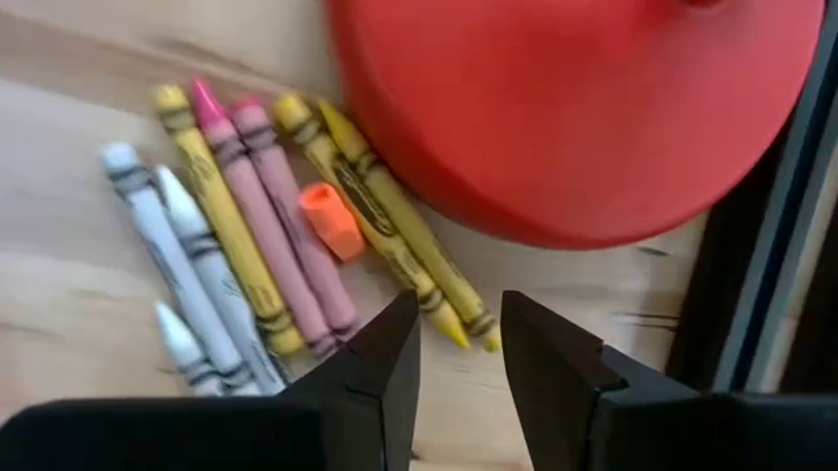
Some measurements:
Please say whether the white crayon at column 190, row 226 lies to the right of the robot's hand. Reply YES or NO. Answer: NO
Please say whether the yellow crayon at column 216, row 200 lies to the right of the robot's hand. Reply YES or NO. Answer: NO
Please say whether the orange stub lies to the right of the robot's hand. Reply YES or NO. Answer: NO
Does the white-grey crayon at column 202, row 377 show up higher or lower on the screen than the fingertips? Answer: lower
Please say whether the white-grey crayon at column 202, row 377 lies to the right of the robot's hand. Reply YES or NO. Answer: NO
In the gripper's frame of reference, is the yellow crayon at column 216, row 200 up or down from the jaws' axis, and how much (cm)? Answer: up 2.4 centimetres
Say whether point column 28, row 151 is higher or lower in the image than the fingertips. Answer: higher
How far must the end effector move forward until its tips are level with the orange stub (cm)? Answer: around 1.7 centimetres
